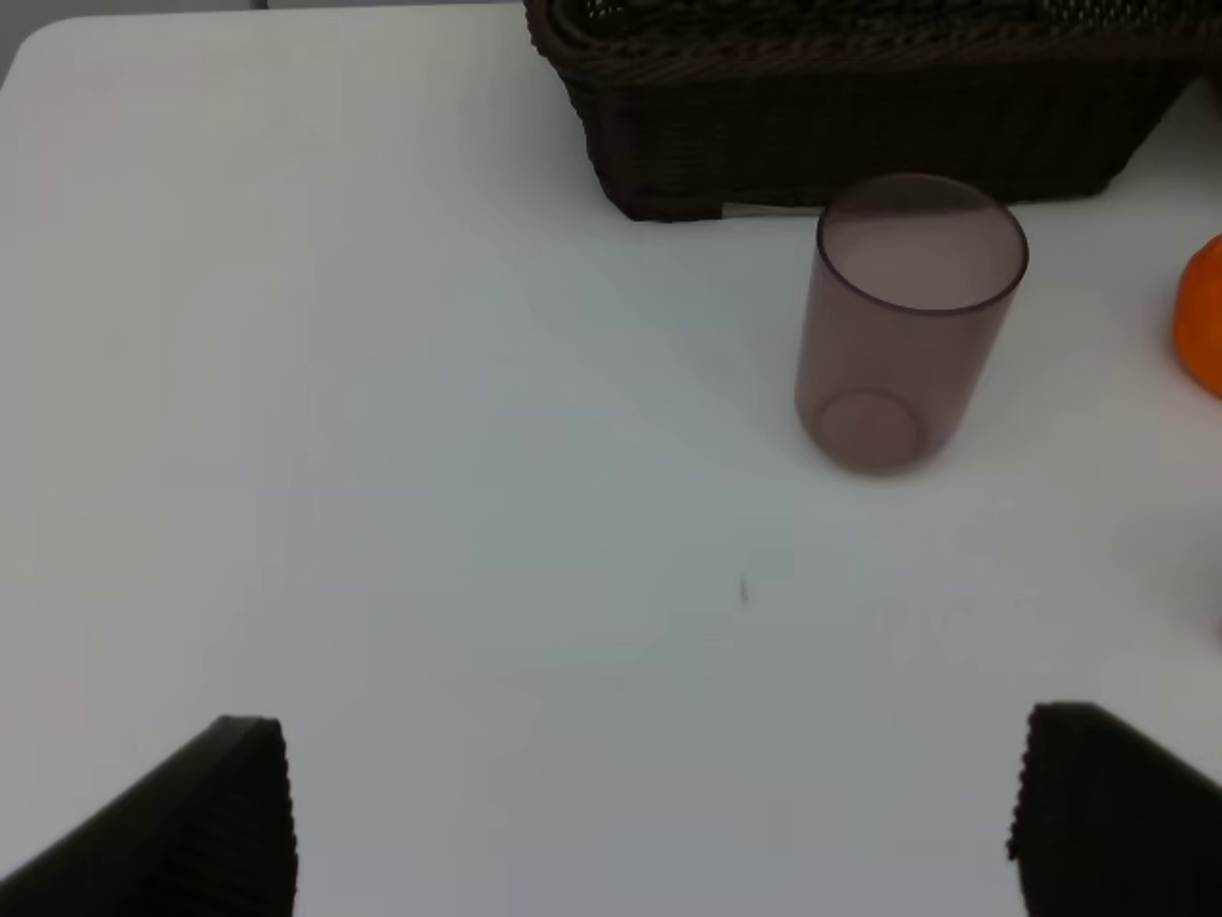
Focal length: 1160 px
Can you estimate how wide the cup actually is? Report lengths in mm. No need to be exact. 66
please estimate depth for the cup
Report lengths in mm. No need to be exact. 375
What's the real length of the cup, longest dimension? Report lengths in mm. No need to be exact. 111
